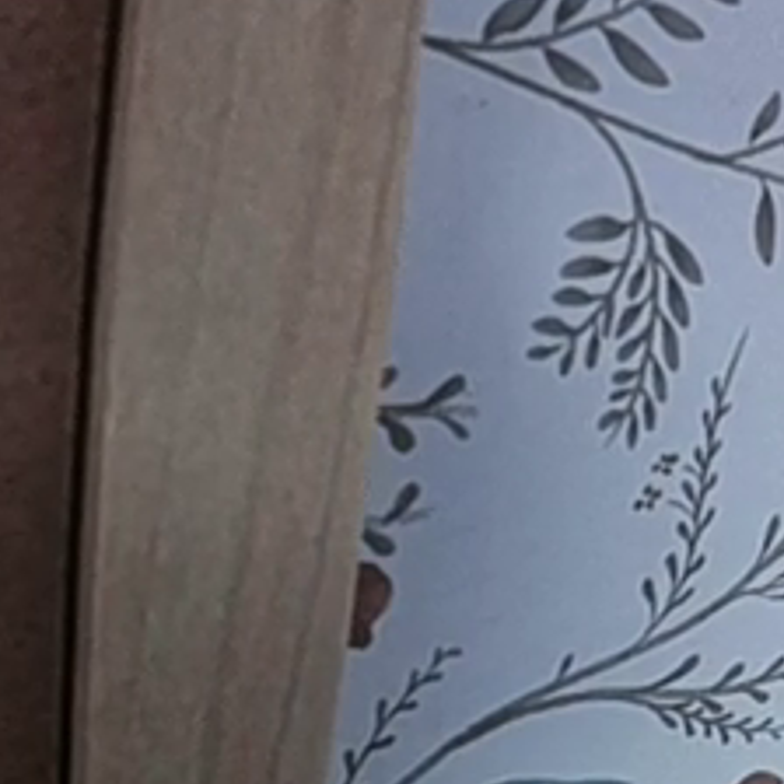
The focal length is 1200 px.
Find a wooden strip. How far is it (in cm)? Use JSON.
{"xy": [264, 117], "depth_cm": 6.8}
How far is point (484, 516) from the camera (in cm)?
11.0
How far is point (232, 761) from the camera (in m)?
0.081
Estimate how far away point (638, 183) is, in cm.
10.4
